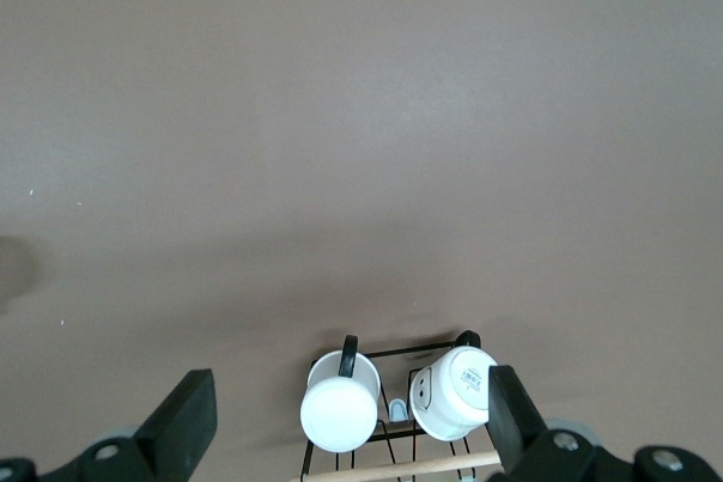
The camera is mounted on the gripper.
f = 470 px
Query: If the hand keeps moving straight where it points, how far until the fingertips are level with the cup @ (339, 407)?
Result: Something like 33.4 cm.
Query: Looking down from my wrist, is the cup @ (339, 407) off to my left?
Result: Yes.
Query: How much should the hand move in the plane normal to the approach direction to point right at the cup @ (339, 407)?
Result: It's 3.6 cm left and 20.6 cm down in the gripper's frame.
